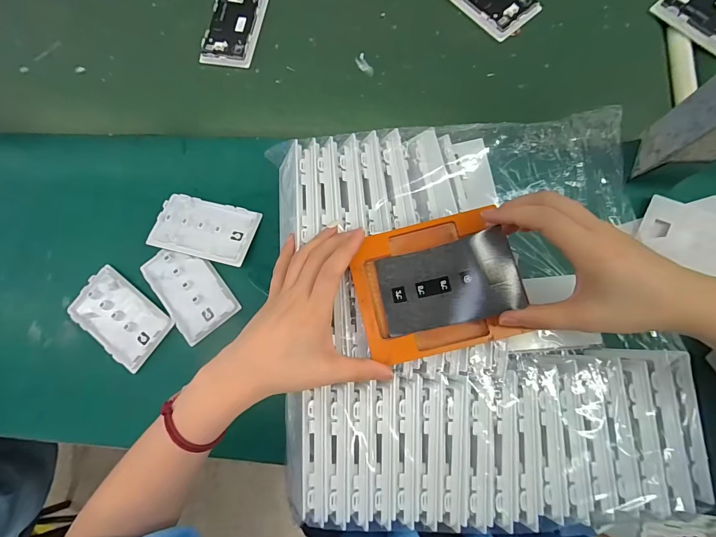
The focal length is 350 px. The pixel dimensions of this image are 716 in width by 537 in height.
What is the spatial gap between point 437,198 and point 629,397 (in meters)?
0.22

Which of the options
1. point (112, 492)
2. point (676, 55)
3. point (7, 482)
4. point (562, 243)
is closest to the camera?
point (562, 243)

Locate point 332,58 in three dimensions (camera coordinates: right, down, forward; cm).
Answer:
(-3.0, -24.5, 40.2)

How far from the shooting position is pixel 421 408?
27.9 centimetres

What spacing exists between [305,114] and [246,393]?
1.012 feet

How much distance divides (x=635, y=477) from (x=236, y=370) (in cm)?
30.1

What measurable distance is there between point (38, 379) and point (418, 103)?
1.642 ft

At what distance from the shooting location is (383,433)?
277 millimetres

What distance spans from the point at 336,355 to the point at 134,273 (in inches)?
10.08

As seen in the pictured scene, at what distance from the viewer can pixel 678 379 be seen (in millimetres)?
263

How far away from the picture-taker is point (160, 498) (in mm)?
261

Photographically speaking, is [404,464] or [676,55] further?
[676,55]

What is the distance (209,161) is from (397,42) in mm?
253

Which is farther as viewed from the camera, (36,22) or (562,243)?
(36,22)

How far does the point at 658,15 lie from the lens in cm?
35.9

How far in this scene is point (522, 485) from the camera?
0.26m

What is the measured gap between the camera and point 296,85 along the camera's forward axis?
40.3 centimetres

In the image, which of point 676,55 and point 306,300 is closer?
point 306,300

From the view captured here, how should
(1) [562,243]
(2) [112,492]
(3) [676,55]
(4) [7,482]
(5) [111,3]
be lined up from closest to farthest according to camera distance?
(1) [562,243] → (2) [112,492] → (3) [676,55] → (5) [111,3] → (4) [7,482]

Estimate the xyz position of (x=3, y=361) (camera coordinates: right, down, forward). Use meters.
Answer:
(-0.373, 0.098, 0.364)

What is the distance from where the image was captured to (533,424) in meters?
0.27

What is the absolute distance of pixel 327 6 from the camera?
410 mm

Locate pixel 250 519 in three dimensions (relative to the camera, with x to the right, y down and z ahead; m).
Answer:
(-0.286, 0.669, 0.921)
